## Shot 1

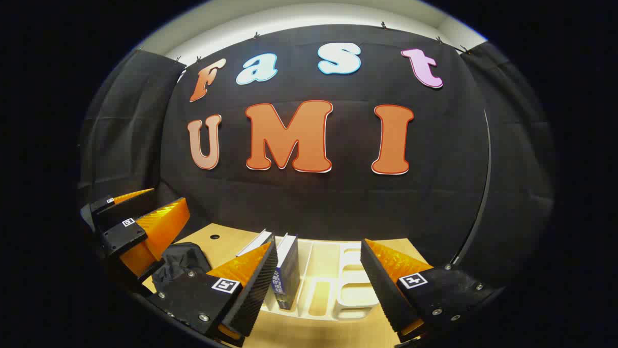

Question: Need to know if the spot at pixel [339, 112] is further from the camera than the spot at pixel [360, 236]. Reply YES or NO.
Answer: NO

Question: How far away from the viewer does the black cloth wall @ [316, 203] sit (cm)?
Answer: I'd say 65.4 cm.

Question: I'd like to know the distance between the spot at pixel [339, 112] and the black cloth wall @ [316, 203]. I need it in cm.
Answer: I get 40.7 cm.

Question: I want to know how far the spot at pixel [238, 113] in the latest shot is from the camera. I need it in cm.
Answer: It's 62.0 cm away.

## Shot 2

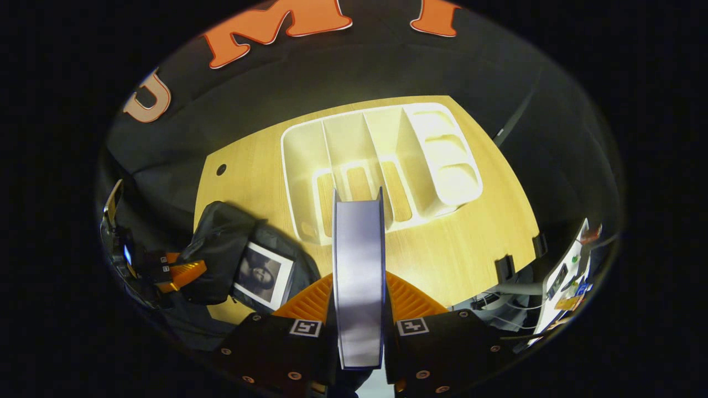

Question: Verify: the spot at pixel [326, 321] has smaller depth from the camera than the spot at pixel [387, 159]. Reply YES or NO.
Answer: YES

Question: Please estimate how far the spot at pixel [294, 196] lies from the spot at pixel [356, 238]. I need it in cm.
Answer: About 23.0 cm.

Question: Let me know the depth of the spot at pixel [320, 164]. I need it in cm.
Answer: 43.6 cm from the camera.

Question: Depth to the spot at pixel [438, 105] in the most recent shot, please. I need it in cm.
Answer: Depth: 28.2 cm.

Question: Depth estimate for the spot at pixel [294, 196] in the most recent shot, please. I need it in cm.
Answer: I'd estimate 31.6 cm.

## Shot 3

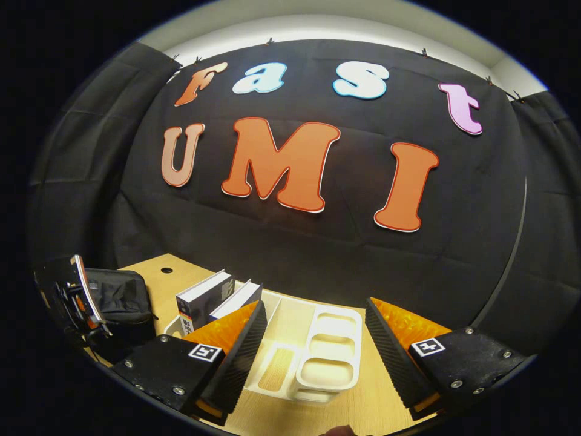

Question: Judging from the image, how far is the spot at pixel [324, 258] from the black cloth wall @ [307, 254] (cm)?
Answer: Looks like 5.7 cm.

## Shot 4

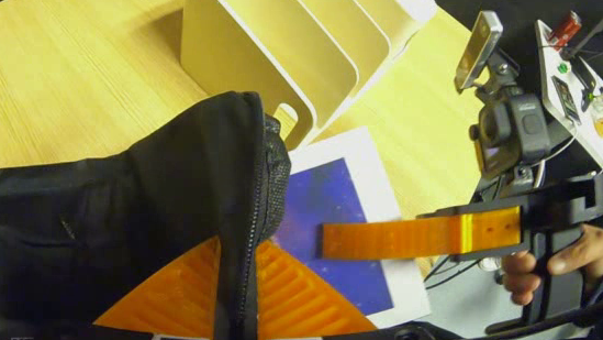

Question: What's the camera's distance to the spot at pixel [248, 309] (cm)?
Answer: Close to 9.8 cm.

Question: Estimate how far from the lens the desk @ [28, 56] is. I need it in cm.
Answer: 35.5 cm from the camera.

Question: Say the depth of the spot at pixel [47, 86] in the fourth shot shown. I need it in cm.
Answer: Its depth is about 35.6 cm.

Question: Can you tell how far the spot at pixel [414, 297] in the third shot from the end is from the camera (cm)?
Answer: I'd say 9.7 cm.

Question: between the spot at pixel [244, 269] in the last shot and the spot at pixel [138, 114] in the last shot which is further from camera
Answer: The farther one is the spot at pixel [138, 114] in the last shot.

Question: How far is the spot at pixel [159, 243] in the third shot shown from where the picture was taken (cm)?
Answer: 83.4 cm from the camera.

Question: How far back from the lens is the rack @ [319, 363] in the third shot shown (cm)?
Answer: It's 21.8 cm away.

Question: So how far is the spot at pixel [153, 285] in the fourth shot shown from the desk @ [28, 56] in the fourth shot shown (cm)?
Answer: Just about 46.8 cm.

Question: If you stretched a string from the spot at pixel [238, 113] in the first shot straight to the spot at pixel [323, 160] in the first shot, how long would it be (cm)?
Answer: I get 43.2 cm.

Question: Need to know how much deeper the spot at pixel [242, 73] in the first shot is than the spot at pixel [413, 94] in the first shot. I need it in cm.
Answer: 12.6 cm behind.

